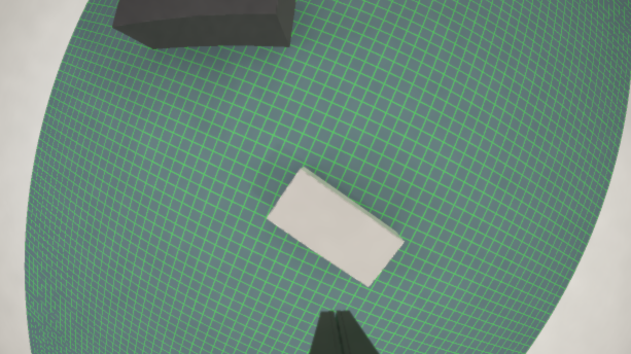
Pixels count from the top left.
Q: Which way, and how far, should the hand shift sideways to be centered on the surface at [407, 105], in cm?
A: right 6.2 centimetres
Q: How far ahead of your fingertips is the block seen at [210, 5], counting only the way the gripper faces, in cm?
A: 6.6 centimetres
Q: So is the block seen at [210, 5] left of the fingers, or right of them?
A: left
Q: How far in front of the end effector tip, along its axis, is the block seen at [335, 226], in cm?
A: 8.8 centimetres
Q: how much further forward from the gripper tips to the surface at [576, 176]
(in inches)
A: 3.8 inches
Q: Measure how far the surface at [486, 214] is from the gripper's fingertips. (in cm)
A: 16.7 centimetres
